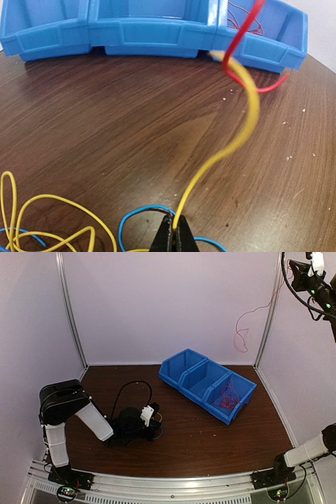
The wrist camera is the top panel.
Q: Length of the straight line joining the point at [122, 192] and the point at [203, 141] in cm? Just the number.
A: 7.6
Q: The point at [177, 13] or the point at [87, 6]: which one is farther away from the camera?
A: point at [177, 13]
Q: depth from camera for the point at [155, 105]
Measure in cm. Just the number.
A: 16.4
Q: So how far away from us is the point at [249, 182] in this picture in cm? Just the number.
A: 12.3
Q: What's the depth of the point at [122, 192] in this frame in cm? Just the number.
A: 11.0
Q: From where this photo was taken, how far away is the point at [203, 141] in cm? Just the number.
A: 14.4
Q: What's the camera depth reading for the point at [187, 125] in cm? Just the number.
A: 15.3
